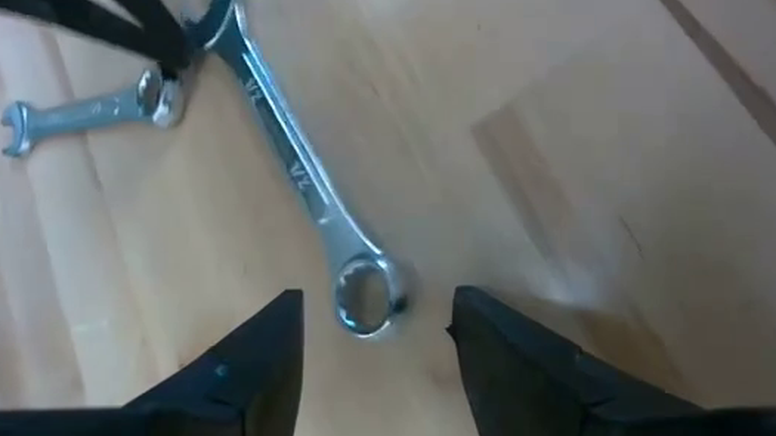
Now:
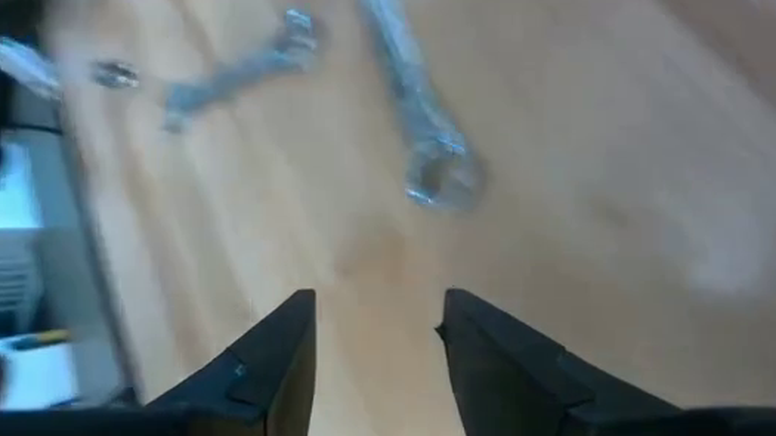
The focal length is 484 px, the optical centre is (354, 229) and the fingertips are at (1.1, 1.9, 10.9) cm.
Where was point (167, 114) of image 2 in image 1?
[9, 134]
